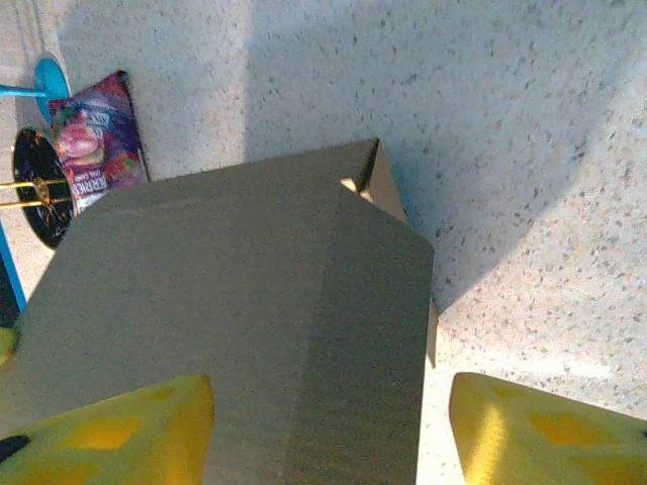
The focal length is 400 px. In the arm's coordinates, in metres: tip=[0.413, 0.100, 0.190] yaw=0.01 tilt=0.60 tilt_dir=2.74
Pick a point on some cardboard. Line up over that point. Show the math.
Cardboard: at (259, 277)
Spot straight below the gripper: (484, 245)
Gap right in the picture ~ -0.055 m
Gap up in the picture ~ 0.010 m (measured parallel to the ground, though from here the point appears below the landing spot)
Picture right, in the arm's axes = (cos(yaw), sin(yaw)) = (cos(0.01), sin(0.01)) = (1.000, 0.010)
Picture up, in the arm's axes = (-sin(yaw), cos(yaw)) = (-0.010, 1.000)
Move = gap right * picture right + gap up * picture up = -0.055 * (1.000, 0.010) + 0.010 * (-0.010, 1.000) = (-0.055, 0.009) m
Goal = tip + move = (0.413, 0.100) + (-0.055, 0.009) = (0.358, 0.109) m
Length of the move = sqrt((-0.055)**2 + 0.009**2) = 0.056 m
Lined up already (within 0.02 m)? 0.056 >= 0.02, so no
